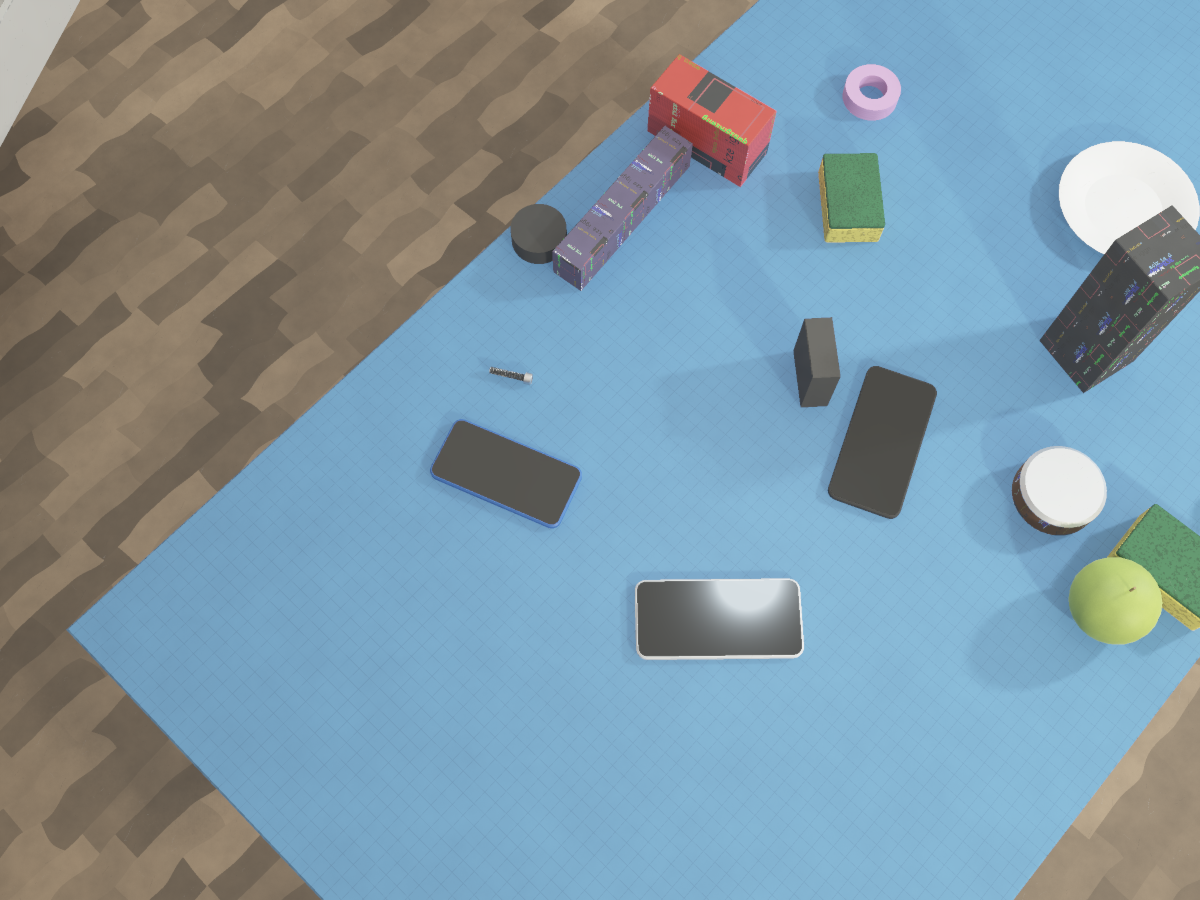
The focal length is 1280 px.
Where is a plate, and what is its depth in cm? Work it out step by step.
Position in the image: (1122, 191)
Edges: (1062, 209), (1187, 176)
Size in the image = sqrt((1187 - 1062)^2 + (209 - 176)^2) = 129 px
True size: about 14.7 cm
Distance = focal length * true size / size in the image = 1280 * 14.7 / 129 = 145.9 cm
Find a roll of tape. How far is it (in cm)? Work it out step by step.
Position in the image: (876, 80)
Edges: (845, 83), (897, 101)
Size in the image = sqrt((897 - 845)^2 + (101 - 83)^2) = 55 px
True size: about 6.1 cm
Distance = focal length * true size / size in the image = 1280 * 6.1 / 55 = 142.0 cm
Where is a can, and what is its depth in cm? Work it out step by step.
Position in the image: (1059, 490)
Edges: (1027, 523), (1090, 459)
Size in the image = sqrt((1090 - 1027)^2 + (523 - 459)^2) = 90 px
True size: about 9.0 cm
Distance = focal length * true size / size in the image = 1280 * 9.0 / 90 = 128.0 cm
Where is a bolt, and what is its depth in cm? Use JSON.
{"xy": [513, 375], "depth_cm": 132.4}
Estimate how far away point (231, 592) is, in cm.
124.8
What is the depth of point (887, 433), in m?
1.305
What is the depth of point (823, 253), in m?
1.389
